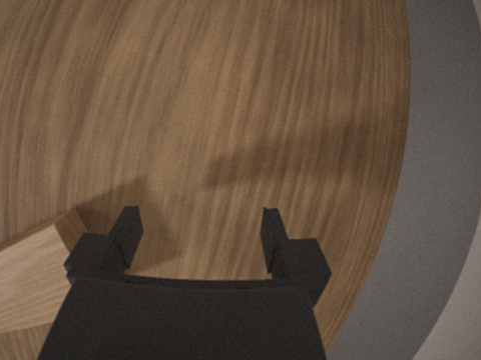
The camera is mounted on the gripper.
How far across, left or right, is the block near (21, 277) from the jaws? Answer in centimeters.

11.2 cm to the left

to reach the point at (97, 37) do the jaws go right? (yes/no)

no

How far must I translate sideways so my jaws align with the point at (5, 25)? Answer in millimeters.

155 mm to the left

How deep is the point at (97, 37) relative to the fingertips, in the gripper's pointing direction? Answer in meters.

about 0.057 m

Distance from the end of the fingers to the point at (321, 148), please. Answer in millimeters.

about 114 mm

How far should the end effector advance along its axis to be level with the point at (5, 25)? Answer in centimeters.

about 4.6 cm

